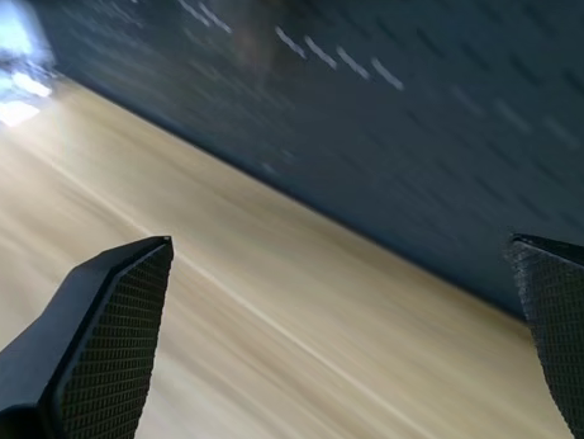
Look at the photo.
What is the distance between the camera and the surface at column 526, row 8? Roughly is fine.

~0.20 m

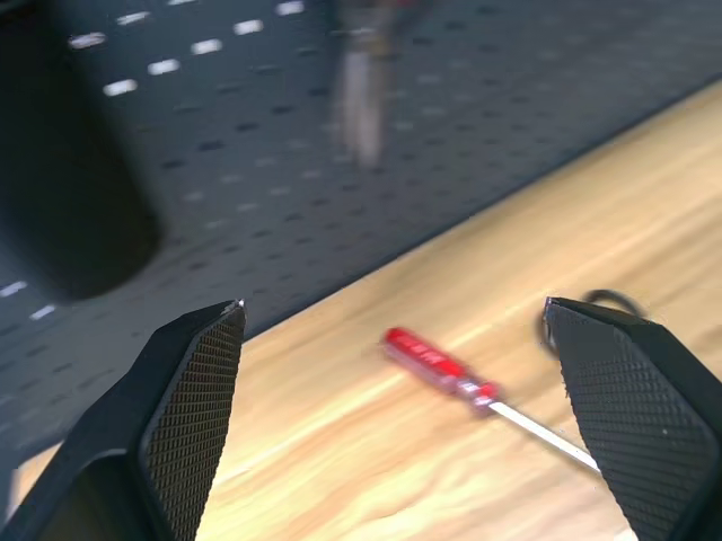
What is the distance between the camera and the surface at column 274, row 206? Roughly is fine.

~0.29 m

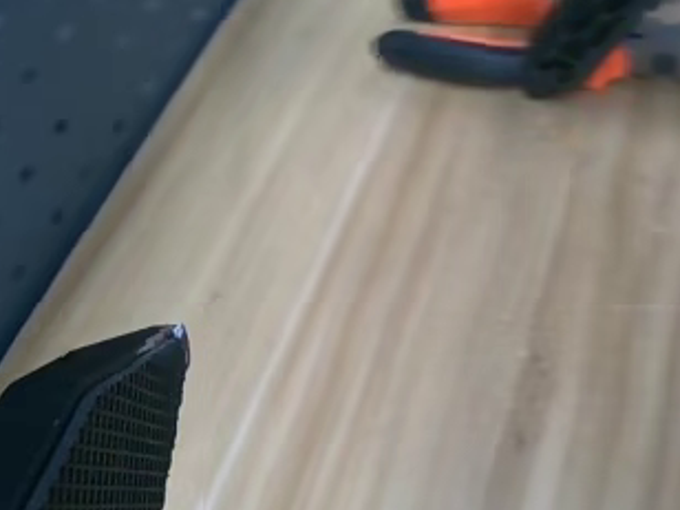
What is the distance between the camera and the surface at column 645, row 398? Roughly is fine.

~0.26 m

